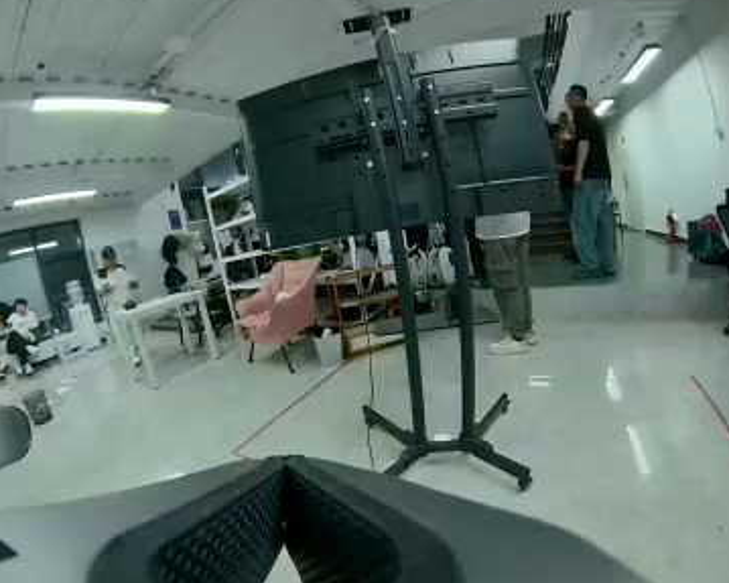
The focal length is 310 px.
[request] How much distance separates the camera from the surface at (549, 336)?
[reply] The camera is 238.8 cm from the surface at (549, 336).
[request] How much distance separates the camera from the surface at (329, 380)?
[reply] The camera is 218.9 cm from the surface at (329, 380).
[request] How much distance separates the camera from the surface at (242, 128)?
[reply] The camera is 118.6 cm from the surface at (242, 128).
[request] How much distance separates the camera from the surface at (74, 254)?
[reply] The camera is 406.6 cm from the surface at (74, 254).
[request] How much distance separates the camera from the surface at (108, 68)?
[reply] The camera is 167.7 cm from the surface at (108, 68).
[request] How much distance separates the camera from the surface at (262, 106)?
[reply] The camera is 114.5 cm from the surface at (262, 106).
